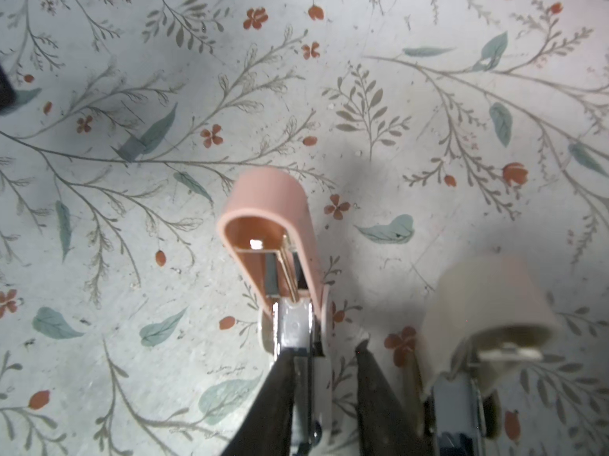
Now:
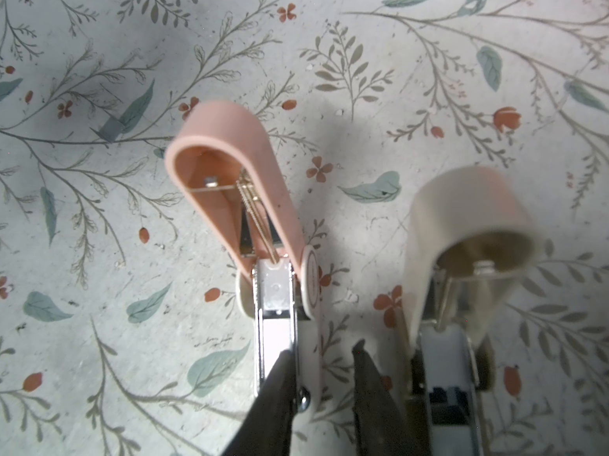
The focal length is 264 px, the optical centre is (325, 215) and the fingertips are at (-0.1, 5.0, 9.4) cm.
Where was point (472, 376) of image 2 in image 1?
[479, 425]
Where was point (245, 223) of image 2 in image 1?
[274, 268]
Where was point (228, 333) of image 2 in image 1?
[241, 362]
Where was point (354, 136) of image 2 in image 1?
[371, 178]
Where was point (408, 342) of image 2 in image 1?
[422, 389]
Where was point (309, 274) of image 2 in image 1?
[327, 315]
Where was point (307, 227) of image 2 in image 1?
[323, 263]
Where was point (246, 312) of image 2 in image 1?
[264, 347]
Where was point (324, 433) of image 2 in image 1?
out of view
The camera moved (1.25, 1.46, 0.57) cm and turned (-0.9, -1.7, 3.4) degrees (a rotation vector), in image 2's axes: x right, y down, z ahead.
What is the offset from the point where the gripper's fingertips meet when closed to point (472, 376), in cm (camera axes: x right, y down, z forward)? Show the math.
Same point in image 1: (479, 425)
Lens distortion: small, but non-square pixels can throw off triangulation
Depth ≈ 8.3 cm
Right of the camera ≈ 4.7 cm
Down from the camera ≈ 4.8 cm
Offset = (right, down, depth) - fingertips = (4.7, 4.8, 8.3) - (-0.1, 5.0, 9.4) = (4.8, -0.2, -1.1) cm
Between the fingers? maybe
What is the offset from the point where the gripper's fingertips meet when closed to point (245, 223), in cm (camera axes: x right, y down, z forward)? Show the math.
Same point in image 1: (274, 268)
Lens distortion: small
Without the rotation = (274, 268) rotated by (0.9, 1.7, -3.4) degrees = (285, 266)
Shift in y = 266 - 223 = 43 px
Pixels from centre = 266 - 215 = 51 px
Depth = (focal length × move down - pixels from centre × move ahead) / shift = (264 × 1.46 - 51 × 0.57) / 43 = (385.44 - 29.07) / 43 = 356.37 / 43 = 8.3 cm
Right of the camera = (x - centre x) × depth / focal length = (245 - 325) × 8.3 / 264 = -2.5 cm
Down from the camera = (y - centre y) × depth / focal length = (223 - 215) × 8.3 / 264 = 0.3 cm
Offset = (right, down, depth) - fingertips = (-2.5, 0.3, 8.3) - (-0.1, 5.0, 9.4) = (-2.4, -4.7, -1.1) cm
Between the fingers? no
